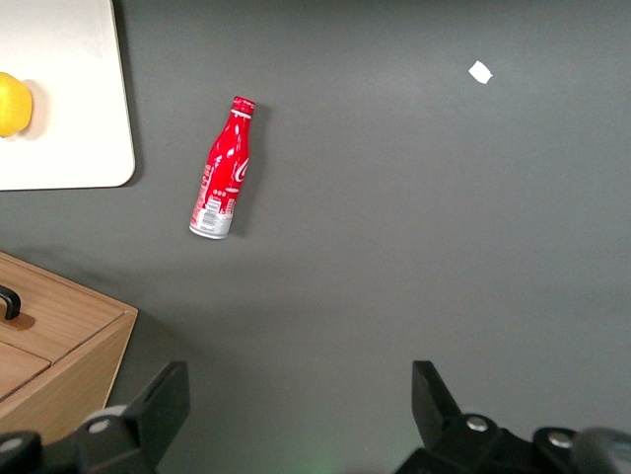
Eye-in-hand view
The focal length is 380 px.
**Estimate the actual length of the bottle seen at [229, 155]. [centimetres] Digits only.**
18.3

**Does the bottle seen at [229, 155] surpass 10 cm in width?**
Nope

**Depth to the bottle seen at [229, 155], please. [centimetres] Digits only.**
48.2

